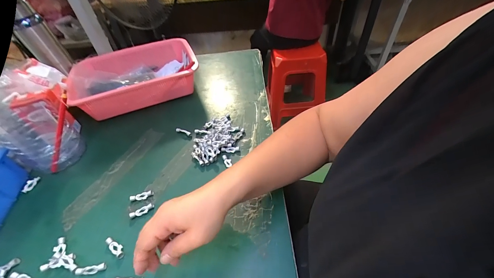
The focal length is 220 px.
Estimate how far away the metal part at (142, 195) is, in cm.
38.2
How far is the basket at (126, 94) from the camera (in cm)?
57.2
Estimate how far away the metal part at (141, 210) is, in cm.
36.5
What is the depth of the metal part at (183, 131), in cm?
48.0
